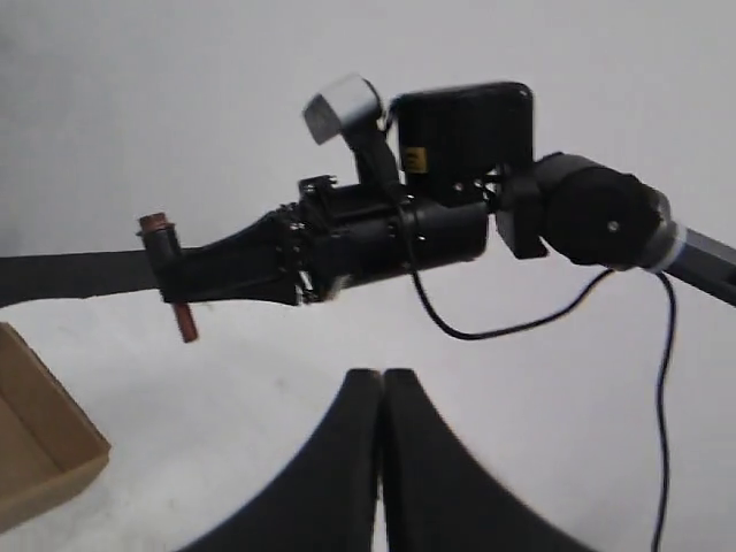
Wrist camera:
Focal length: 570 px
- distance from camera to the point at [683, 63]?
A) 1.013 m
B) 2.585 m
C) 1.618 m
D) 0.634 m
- D
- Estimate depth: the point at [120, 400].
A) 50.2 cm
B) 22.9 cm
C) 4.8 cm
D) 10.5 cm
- A
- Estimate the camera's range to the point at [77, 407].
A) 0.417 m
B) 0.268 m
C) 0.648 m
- A
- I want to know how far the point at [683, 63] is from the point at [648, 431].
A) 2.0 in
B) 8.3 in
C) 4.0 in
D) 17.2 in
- D
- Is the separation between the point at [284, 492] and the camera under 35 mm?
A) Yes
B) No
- B
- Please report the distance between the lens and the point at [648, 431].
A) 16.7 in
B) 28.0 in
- B
